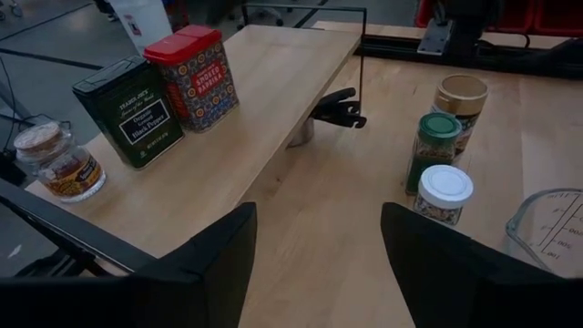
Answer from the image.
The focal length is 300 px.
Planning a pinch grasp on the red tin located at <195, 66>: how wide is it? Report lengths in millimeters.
66 mm.
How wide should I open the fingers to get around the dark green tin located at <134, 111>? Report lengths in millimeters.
63 mm.
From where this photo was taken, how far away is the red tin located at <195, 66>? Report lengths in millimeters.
265 mm.
